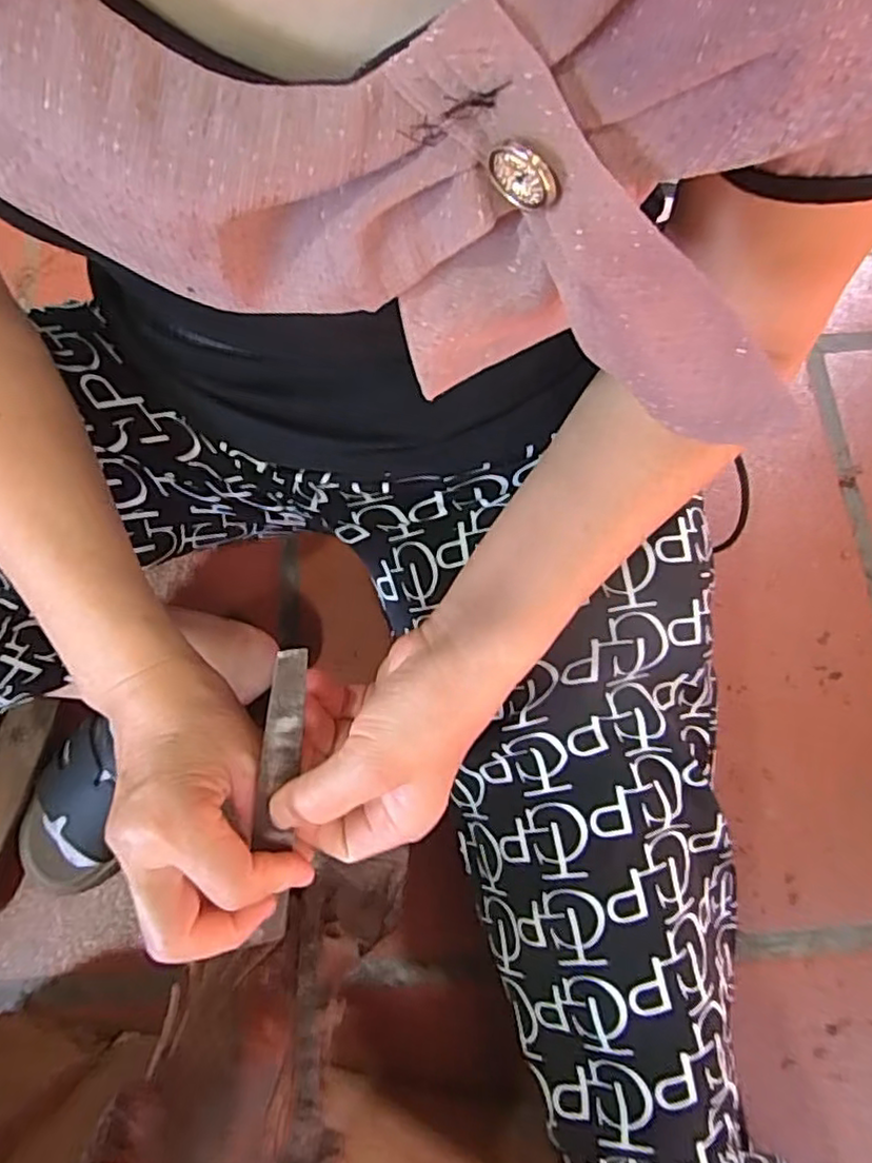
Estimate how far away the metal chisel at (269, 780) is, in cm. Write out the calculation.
Opposite edges: (289, 649), (264, 945)
Real span ~ 13.1 cm
Span in the image = sqrt((289 - 264)**2 + (945 - 649)**2) = 297 px
Focal length ~ 680 px
Distance = focal length * real span / span in the image = 680 * 13.1 / 297 = 30.0 cm
